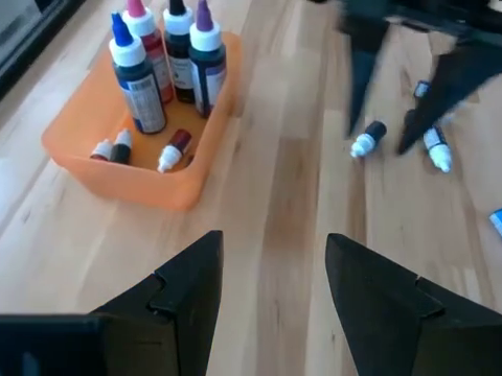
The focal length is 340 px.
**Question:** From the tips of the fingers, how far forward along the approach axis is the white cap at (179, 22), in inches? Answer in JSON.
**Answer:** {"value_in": 9.5}

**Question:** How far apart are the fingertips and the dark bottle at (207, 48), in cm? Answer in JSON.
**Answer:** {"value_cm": 24.1}

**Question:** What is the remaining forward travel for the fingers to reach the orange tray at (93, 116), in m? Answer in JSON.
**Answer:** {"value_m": 0.237}

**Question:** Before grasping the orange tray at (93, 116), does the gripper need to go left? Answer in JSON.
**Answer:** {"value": true}

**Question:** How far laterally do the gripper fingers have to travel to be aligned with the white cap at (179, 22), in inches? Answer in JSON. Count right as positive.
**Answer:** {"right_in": -3.0}

